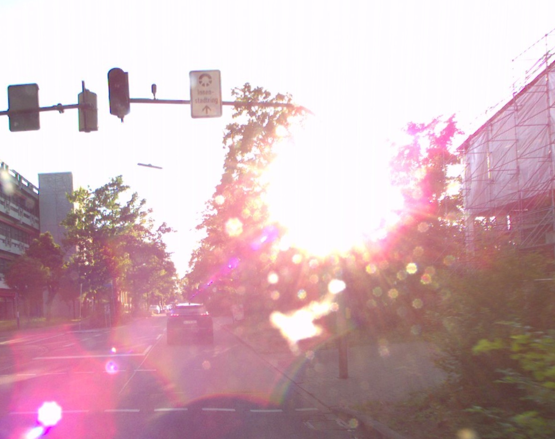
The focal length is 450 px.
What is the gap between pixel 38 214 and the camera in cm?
6101

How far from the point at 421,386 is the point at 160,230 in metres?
35.5

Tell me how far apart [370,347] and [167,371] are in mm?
6247

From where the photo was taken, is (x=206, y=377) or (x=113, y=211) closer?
(x=206, y=377)

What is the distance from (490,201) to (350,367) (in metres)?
27.8

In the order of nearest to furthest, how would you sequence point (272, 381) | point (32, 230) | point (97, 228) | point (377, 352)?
point (272, 381), point (377, 352), point (97, 228), point (32, 230)

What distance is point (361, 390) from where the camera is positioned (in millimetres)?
7422

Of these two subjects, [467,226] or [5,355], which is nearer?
[5,355]

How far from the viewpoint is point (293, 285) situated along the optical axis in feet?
60.1

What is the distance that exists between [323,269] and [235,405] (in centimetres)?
1143

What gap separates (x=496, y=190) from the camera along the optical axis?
37.8 meters

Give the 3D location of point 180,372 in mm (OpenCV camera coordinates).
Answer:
(-2125, 3286, 9400)

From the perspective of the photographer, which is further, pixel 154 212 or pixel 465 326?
pixel 154 212

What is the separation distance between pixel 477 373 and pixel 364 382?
11.5 feet

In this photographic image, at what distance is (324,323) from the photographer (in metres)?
20.4

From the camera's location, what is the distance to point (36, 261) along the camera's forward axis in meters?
34.1

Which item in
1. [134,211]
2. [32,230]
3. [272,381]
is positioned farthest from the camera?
[32,230]

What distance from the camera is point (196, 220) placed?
1985 inches

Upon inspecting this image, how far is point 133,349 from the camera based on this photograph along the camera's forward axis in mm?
14398

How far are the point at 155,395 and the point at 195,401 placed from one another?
853mm

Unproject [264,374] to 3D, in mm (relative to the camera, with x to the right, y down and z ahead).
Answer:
(-293, 3217, 9363)

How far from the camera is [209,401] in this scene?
6638mm

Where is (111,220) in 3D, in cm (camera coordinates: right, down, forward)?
(-1429, -10, 3756)
